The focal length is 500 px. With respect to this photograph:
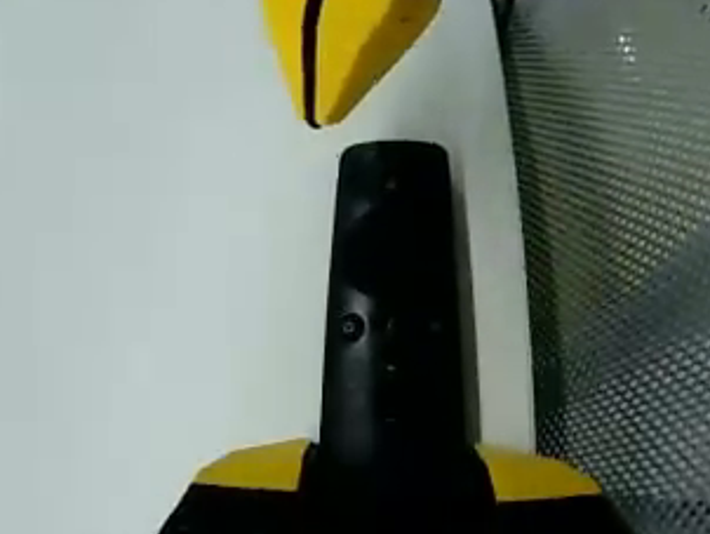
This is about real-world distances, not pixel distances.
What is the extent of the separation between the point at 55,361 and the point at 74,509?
5.3cm

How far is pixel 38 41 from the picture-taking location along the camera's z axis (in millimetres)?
257

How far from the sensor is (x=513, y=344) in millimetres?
144

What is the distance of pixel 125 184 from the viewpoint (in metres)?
0.19

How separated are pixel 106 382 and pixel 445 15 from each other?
0.22 meters

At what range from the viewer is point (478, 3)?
0.23m

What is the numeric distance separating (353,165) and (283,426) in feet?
0.27

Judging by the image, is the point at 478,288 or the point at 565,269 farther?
the point at 565,269

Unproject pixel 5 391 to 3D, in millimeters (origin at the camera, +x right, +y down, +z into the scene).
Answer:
(-132, 51, 150)

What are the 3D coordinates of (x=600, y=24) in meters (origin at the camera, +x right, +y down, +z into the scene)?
(0.098, -0.095, 0.163)

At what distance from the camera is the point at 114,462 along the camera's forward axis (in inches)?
5.40

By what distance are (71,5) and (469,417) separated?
35.3cm

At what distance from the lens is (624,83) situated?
152mm

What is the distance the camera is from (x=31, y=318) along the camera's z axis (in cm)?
16.3

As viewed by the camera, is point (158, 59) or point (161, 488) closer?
point (161, 488)

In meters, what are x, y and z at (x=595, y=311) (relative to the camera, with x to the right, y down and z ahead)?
(0.082, 0.017, 0.157)

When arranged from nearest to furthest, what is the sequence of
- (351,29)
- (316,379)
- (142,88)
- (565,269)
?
(351,29), (316,379), (565,269), (142,88)

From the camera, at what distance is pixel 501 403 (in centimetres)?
13.6

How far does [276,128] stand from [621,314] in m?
0.15

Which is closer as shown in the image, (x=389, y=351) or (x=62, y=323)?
(x=389, y=351)

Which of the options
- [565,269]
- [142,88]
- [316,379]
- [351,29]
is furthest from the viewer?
[142,88]

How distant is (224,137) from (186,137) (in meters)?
0.02

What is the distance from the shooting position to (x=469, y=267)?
0.16 metres
